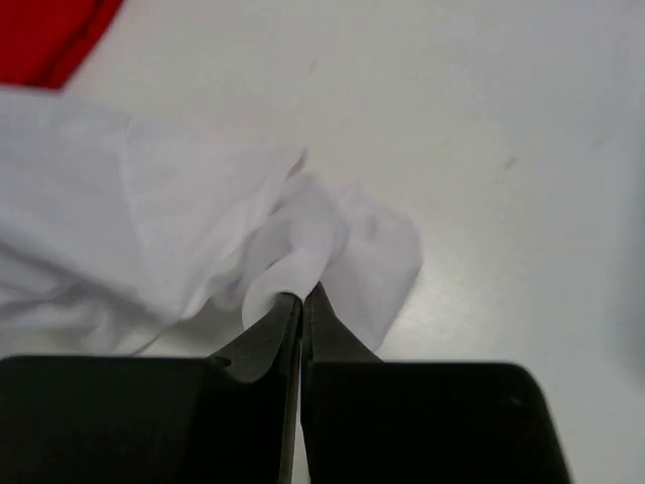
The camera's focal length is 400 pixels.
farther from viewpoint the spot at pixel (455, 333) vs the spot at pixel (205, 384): the spot at pixel (455, 333)
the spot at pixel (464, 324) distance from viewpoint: 12.1 in
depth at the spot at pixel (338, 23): 16.2 in
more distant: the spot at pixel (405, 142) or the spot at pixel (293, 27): the spot at pixel (293, 27)
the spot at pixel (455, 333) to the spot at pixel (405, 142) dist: 6.8 in
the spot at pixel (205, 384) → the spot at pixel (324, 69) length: 16.2 in
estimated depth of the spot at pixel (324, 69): 15.6 in
